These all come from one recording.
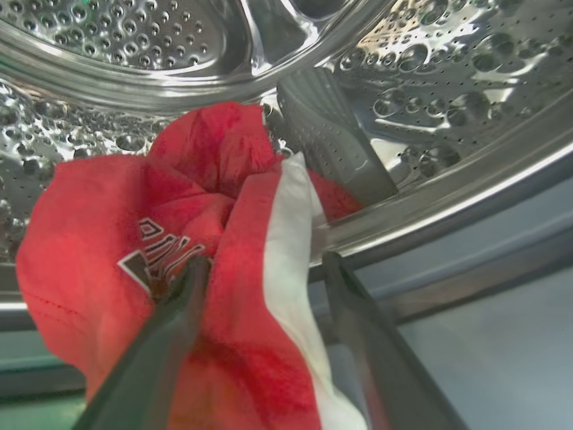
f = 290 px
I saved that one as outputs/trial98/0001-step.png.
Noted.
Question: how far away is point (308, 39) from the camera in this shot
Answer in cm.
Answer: 25.4 cm.

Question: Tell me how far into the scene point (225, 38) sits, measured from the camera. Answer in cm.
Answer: 25.0 cm.

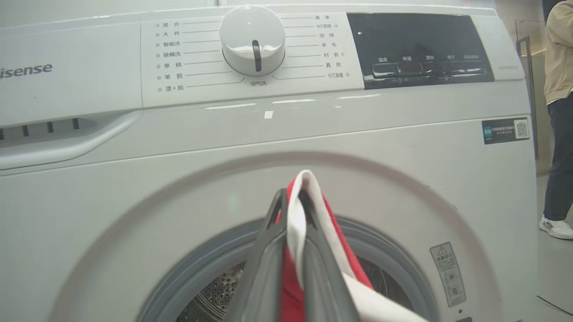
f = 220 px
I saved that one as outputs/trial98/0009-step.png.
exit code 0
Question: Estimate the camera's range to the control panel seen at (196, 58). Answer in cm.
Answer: 17.3 cm.

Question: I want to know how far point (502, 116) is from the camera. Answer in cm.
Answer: 20.4 cm.

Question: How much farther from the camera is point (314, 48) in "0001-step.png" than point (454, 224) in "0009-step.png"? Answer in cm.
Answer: 4.9 cm.

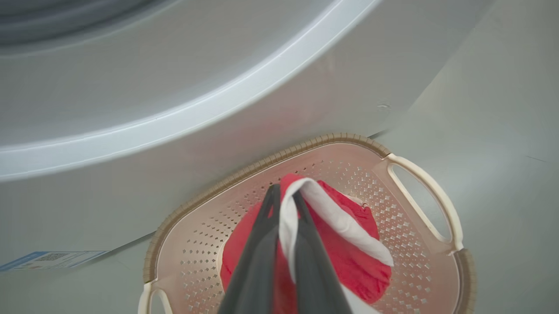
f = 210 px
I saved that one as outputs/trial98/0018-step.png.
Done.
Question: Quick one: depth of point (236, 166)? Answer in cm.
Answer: 19.2 cm.

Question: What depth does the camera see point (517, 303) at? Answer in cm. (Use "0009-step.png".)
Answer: 20.5 cm.

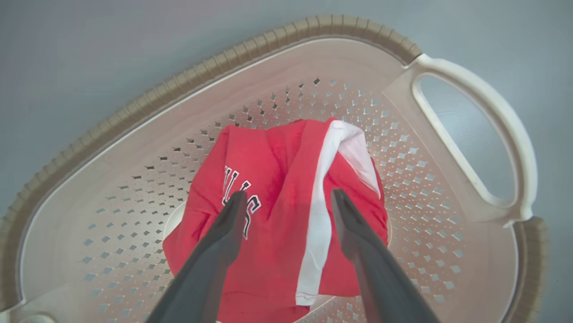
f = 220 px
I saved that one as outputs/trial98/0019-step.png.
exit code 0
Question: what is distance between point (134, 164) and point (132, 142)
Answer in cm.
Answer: 1.9 cm.

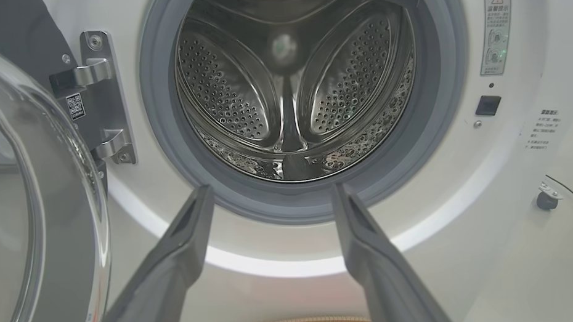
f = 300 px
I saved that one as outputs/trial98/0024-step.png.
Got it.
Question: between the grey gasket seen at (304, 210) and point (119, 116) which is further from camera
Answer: The grey gasket seen at (304, 210).

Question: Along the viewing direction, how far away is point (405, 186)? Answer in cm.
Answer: 31.8 cm.

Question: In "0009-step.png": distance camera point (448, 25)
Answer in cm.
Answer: 20.4 cm.

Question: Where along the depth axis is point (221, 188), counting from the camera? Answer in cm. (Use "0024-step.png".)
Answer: 33.0 cm.

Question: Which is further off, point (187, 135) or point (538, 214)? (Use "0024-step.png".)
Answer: Point (538, 214).

